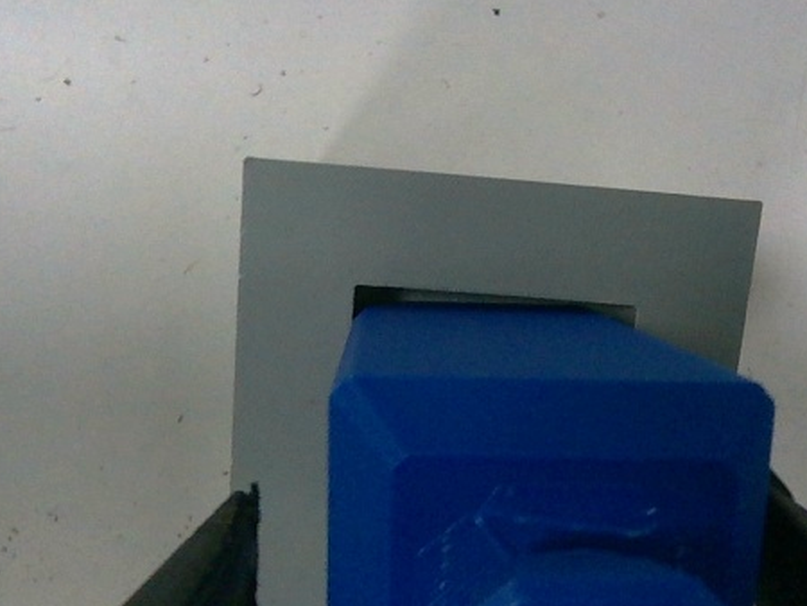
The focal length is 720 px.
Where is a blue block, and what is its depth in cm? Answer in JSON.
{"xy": [551, 474], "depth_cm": 7.1}
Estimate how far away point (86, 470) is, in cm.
21.0
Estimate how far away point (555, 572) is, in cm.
6.6
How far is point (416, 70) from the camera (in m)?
0.195
